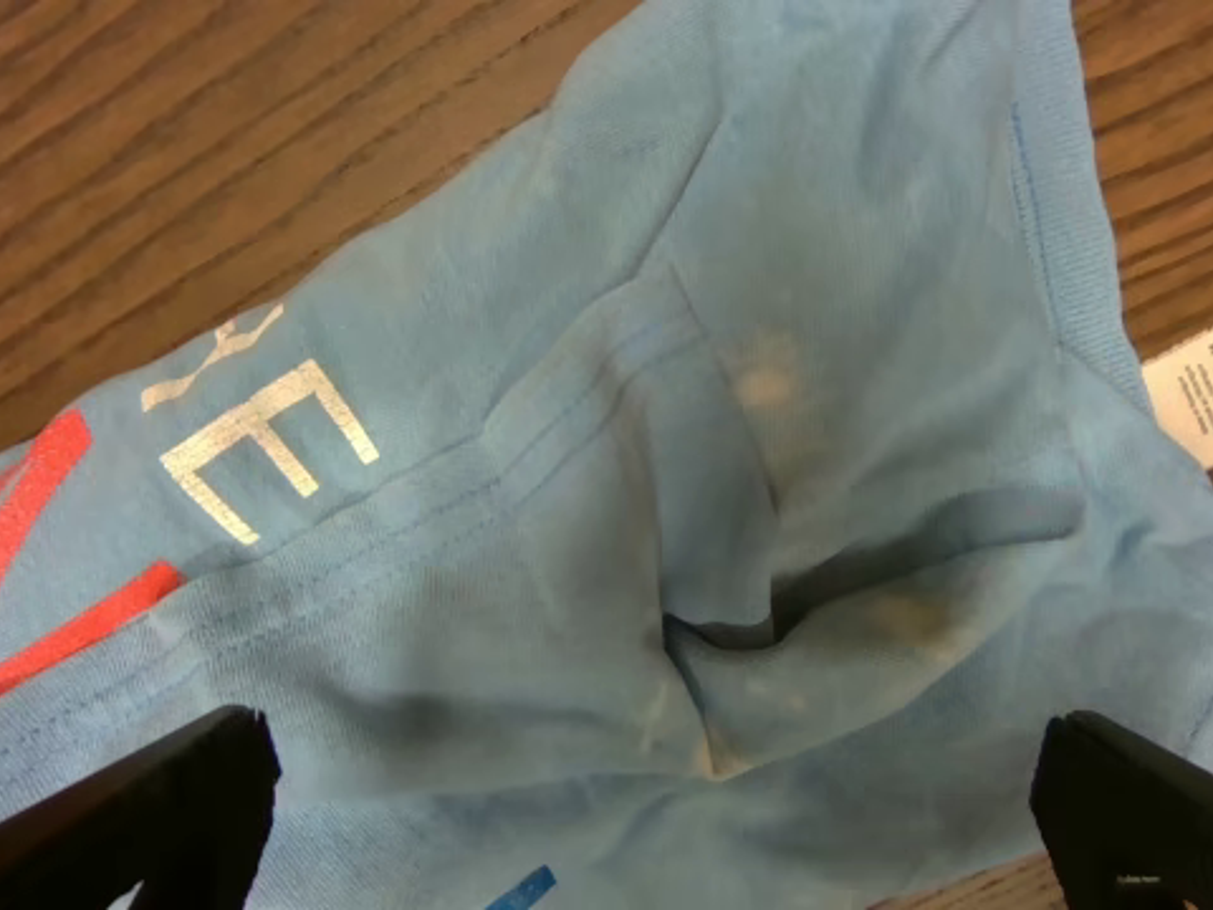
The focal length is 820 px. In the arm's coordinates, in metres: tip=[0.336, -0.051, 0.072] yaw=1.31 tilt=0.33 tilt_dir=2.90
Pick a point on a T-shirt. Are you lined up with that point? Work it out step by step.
T-shirt: pixel (658, 516)
Going straight down, the gripper lands at: (657, 602)
Offset right in the image ≈ 0.000 m
Offset up in the image ≈ 0.016 m
Image right, in the arm's axes = (cos(yaw), sin(yaw)) = (cos(1.31), sin(1.31)) = (0.258, 0.966)
Image up, in the arm's axes = (-sin(yaw), cos(yaw)) = (-0.966, 0.258)
Move = offset right × image right + offset up × image up = 0.000 × (0.258, 0.966) + 0.016 × (-0.966, 0.258) = (-0.015, 0.004) m
New position = tip + move = (0.336, -0.051) + (-0.015, 0.004) = (0.321, -0.047) m
Distance to move = √((-0.015)² + 0.004²) = 0.016 m
Lined up (within 0.02 m)? 0.016 < 0.02, so yes
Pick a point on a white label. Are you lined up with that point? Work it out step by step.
White label: pixel (1204, 377)
Going straight down, the gripper lands at: (657, 602)
Offset right in the image ≈ 0.114 m
Offset up in the image ≈ 0.044 m
Image right, in the arm's axes = (cos(yaw), sin(yaw)) = (cos(1.31), sin(1.31)) = (0.258, 0.966)
Image up, in the arm's axes = (-sin(yaw), cos(yaw)) = (-0.966, 0.258)
Move = offset right × image right + offset up × image up = 0.114 × (0.258, 0.966) + 0.044 × (-0.966, 0.258) = (-0.013, 0.121) m
New position = tip + move = (0.336, -0.051) + (-0.013, 0.121) = (0.323, 0.070) m
Distance to move = √((-0.013)² + 0.121²) = 0.122 m
Lined up (within 0.02 m)? 0.122 ≥ 0.02, so no
